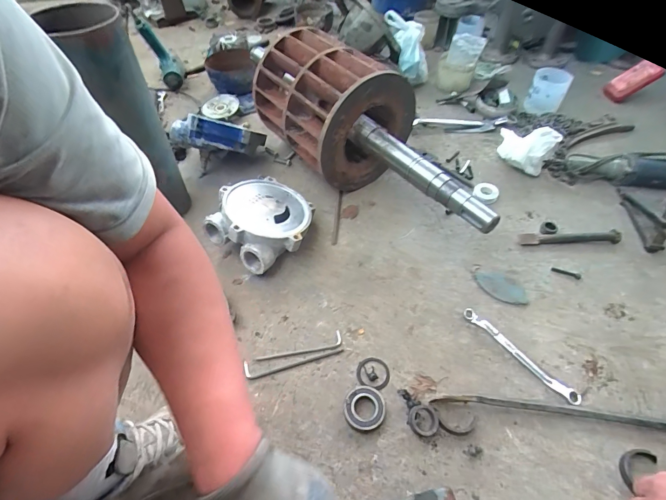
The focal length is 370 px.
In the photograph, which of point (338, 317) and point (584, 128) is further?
point (584, 128)

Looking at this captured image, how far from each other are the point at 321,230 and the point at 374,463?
0.51 m

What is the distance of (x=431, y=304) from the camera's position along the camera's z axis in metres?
0.74

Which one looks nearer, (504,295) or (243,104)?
(504,295)

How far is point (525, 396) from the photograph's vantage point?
62.3 cm

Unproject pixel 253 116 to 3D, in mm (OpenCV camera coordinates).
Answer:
(-278, -466, 1275)

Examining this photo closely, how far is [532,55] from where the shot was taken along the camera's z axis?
1409mm

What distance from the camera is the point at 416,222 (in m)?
0.91

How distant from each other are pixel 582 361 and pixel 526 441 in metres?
0.19

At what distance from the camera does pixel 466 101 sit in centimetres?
132.3

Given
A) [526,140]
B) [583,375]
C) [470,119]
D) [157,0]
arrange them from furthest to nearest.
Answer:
[157,0]
[470,119]
[526,140]
[583,375]

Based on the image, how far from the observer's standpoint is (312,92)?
965mm

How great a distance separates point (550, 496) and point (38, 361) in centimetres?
65.6

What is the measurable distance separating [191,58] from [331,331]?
63.84 inches

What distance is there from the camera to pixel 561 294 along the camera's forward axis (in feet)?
2.44

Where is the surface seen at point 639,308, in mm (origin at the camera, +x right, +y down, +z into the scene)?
(610, 116, 726)

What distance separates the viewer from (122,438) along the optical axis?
45.4cm

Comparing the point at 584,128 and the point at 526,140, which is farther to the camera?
the point at 584,128

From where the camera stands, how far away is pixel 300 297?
0.77m

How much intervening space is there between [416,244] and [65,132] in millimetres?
737

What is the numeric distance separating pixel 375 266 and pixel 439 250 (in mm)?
156

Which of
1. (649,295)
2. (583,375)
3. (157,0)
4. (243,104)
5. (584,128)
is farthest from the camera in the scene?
(157,0)

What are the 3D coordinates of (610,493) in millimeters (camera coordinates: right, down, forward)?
(408, 358, 536)
